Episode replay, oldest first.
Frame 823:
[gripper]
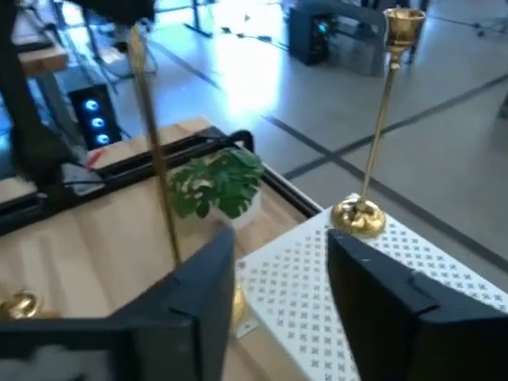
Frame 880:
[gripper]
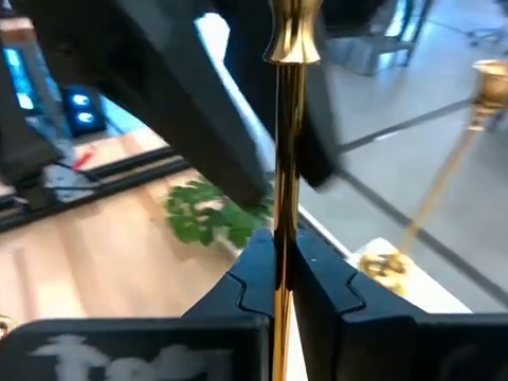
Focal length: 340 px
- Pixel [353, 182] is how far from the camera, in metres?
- Pixel [353, 182] sits about 2.10 metres away.
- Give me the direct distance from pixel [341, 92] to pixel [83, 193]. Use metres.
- It's about 2.73 metres.
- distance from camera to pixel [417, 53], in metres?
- It's 3.81 metres away.
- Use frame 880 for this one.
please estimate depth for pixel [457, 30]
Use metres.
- 4.31 metres, roughly.
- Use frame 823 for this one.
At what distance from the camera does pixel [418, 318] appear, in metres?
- 0.06 metres or so.
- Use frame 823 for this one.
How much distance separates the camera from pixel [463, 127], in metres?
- It's about 2.52 metres away.
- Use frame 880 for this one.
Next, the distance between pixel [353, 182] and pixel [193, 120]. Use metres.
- Around 2.11 metres, point to point.
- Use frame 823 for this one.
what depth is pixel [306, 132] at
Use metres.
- Roughly 2.58 metres.
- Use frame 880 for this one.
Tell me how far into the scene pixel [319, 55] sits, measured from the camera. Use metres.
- Roughly 0.08 metres from the viewpoint.
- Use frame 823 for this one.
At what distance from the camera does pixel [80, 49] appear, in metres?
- The depth is 3.27 metres.
